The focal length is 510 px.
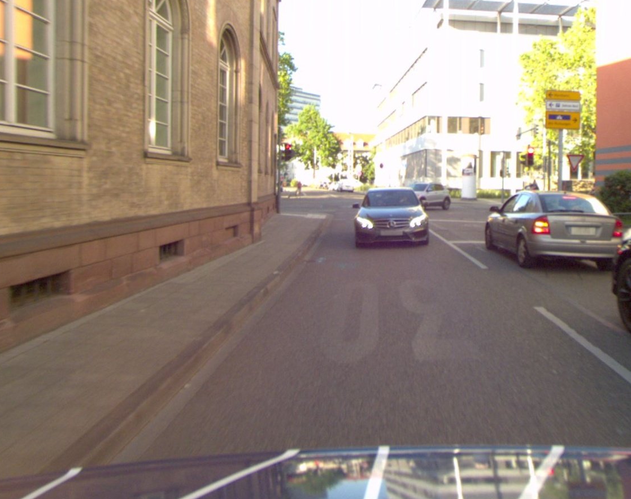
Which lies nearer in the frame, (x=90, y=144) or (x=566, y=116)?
(x=90, y=144)

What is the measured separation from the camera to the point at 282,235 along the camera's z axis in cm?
1526

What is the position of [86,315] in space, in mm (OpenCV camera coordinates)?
(-2340, 653, 5913)

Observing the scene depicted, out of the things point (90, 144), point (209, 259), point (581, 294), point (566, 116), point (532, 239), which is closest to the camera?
point (90, 144)

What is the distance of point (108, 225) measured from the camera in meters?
6.48

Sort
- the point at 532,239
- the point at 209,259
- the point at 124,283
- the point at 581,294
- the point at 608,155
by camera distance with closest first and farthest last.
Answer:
the point at 124,283
the point at 581,294
the point at 532,239
the point at 209,259
the point at 608,155

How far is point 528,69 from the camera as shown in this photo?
46.2 meters

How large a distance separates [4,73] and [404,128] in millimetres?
68213

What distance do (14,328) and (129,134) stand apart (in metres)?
2.72

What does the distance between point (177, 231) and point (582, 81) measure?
39235 millimetres

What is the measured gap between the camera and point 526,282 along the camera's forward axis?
8.21 meters

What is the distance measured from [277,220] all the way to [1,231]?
15.8m

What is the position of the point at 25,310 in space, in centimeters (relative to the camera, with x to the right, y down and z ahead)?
(-272, 55, 549)

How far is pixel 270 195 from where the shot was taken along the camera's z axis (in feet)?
69.0

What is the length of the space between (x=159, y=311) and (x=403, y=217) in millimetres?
7419

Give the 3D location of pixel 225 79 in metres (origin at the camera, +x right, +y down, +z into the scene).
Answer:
(-1.85, -3.62, 10.95)

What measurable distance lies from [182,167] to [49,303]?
3.27 m

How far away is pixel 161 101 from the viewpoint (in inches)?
326

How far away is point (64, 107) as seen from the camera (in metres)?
5.56

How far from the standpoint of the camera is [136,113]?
22.8 feet

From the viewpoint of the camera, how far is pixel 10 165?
484cm

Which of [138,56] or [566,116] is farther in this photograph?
[566,116]

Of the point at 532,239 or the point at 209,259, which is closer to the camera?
the point at 532,239
